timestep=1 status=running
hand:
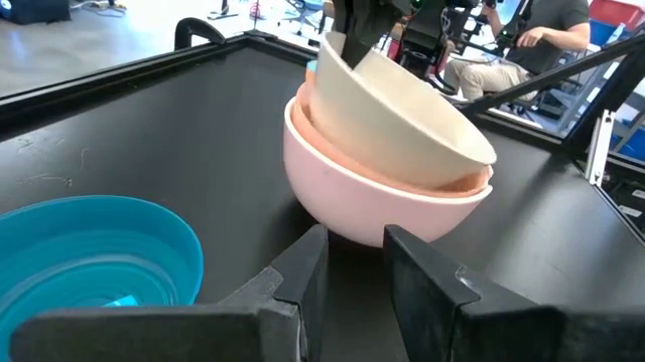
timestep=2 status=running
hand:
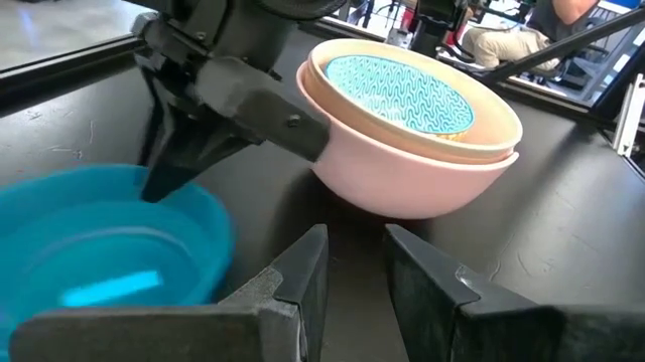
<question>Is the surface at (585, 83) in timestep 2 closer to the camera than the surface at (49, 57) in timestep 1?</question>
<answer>Nope.</answer>
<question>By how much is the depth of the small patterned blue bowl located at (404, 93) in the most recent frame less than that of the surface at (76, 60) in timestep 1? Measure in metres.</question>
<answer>1.98 meters.</answer>
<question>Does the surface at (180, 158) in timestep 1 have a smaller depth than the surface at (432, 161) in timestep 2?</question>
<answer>Nope.</answer>
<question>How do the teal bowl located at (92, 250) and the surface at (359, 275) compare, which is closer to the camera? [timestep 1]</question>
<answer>The teal bowl located at (92, 250).</answer>
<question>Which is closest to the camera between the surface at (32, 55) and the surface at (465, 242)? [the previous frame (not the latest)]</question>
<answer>The surface at (465, 242).</answer>
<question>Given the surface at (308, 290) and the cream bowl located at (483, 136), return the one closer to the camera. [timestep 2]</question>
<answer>The surface at (308, 290).</answer>
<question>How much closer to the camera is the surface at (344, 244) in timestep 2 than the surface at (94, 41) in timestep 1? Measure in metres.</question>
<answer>2.41 meters.</answer>
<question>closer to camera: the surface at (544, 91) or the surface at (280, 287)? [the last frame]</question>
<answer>The surface at (280, 287).</answer>
